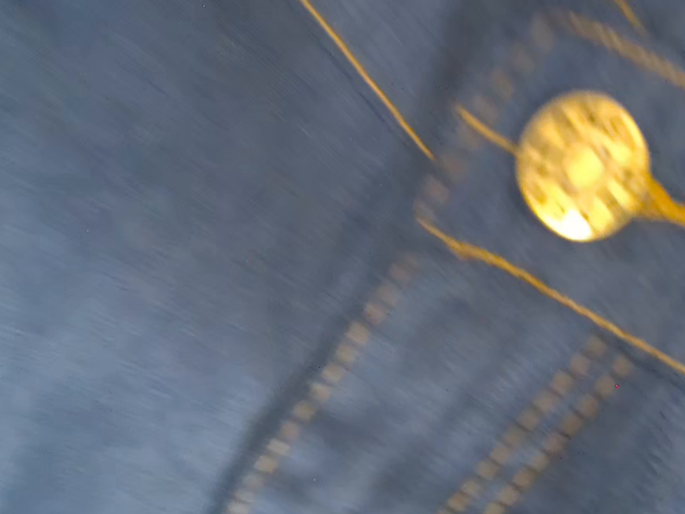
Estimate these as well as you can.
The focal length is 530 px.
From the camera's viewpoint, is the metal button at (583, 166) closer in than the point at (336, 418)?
yes
